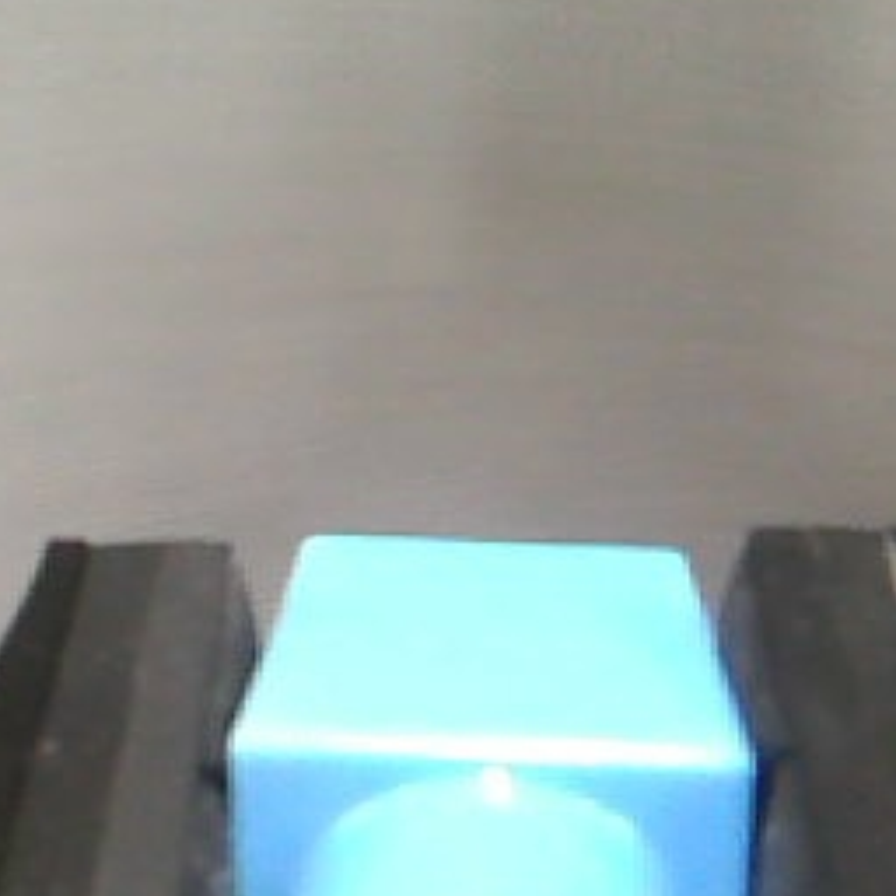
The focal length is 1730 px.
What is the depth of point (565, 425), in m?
0.266
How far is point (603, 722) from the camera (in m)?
0.090
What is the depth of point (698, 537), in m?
0.262
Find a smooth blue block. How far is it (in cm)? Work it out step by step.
Position in the image: (495, 764)
Endpoints: (232, 792), (749, 825)
Size in the image = √((749 - 232)² + (825 - 792)²) = 518 px
Actual size ≈ 2.7 cm
Distance from the camera = focal length × actual size / size in the image = 1730 × 2.7 / 518 = 9.0 cm
